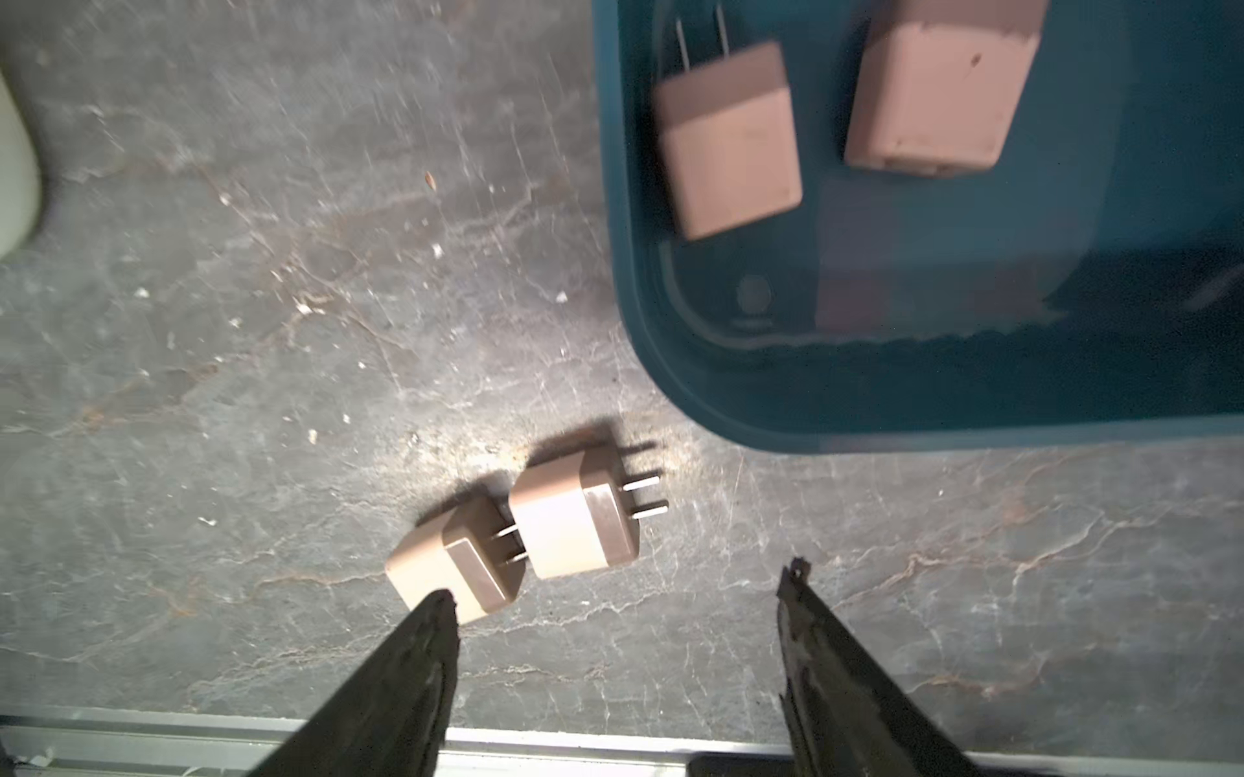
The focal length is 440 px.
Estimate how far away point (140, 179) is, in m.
0.177
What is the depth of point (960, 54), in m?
0.128
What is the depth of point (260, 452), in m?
0.204
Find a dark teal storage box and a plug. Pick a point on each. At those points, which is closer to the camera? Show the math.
Dark teal storage box: at (1013, 305), depth ≈ 17.2 cm
Plug: at (723, 106), depth ≈ 13.4 cm
Comparison: 13.4 < 17.2
Closer to the camera: plug
